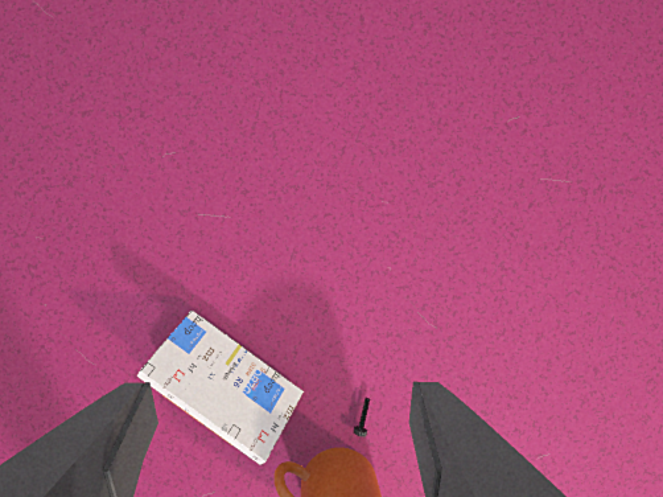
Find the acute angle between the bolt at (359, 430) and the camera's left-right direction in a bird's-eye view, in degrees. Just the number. 78
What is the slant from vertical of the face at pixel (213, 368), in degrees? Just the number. 47
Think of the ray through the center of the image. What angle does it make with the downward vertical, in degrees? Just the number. 4
